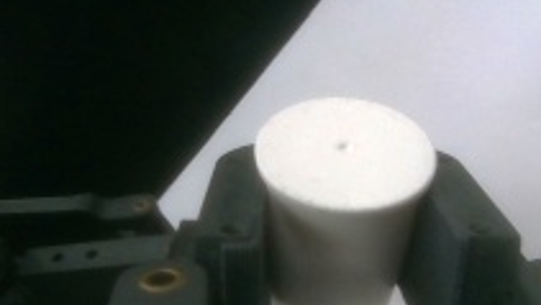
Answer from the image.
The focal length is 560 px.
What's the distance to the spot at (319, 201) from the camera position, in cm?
About 8.3 centimetres from the camera.
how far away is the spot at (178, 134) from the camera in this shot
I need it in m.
Around 1.226 metres.
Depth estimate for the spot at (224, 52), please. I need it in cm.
I'd estimate 124.9 centimetres.
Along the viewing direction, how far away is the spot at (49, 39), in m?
About 1.110 metres.
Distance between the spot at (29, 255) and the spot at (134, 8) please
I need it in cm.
Somewhere around 107.5 centimetres.
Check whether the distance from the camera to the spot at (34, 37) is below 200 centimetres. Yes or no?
Yes.
